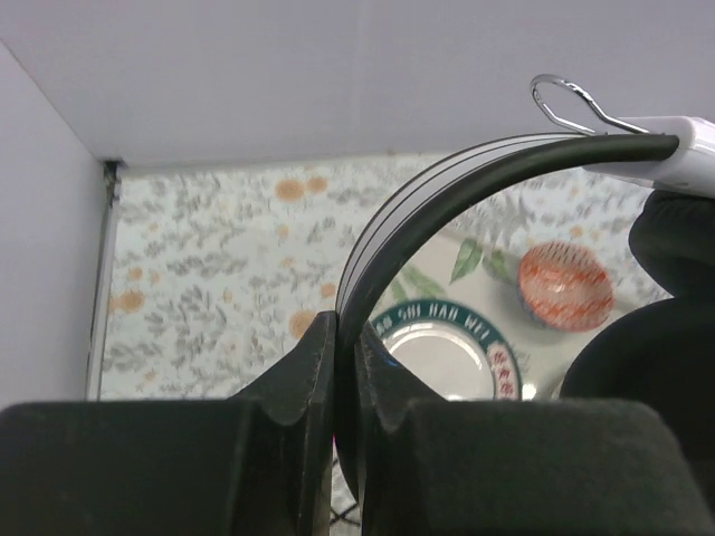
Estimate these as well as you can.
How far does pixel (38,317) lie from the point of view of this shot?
approx. 463 mm
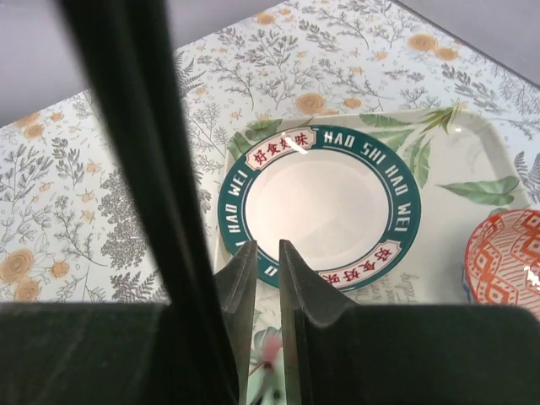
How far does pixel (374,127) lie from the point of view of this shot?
approx. 399 mm
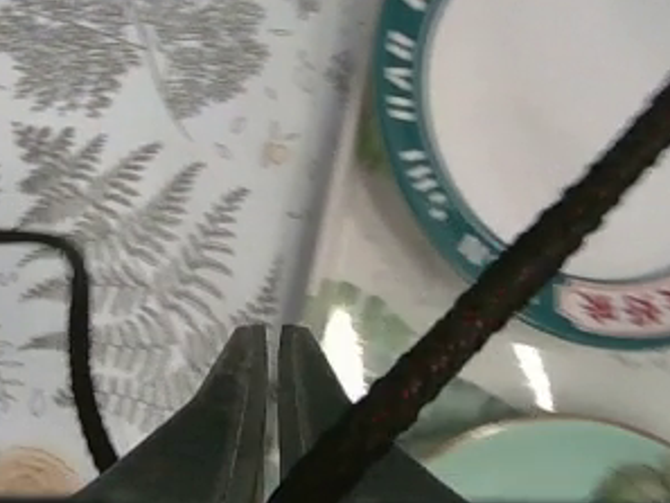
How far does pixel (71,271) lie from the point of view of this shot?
approx. 322 mm
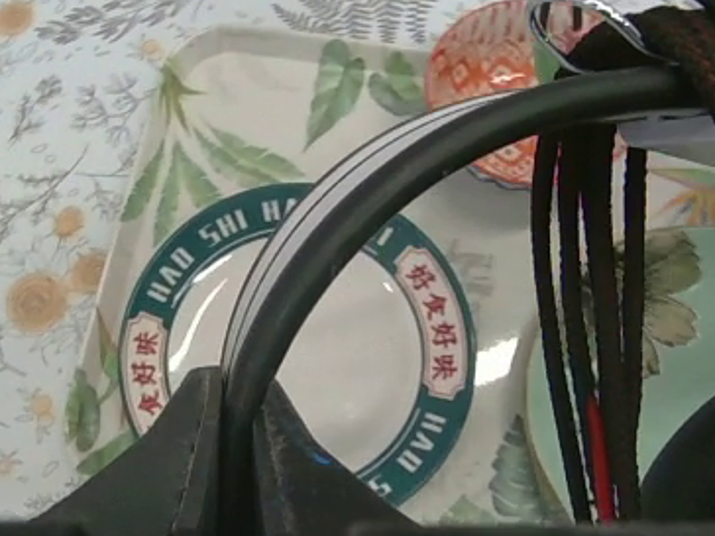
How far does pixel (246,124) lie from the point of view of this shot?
approx. 496 mm
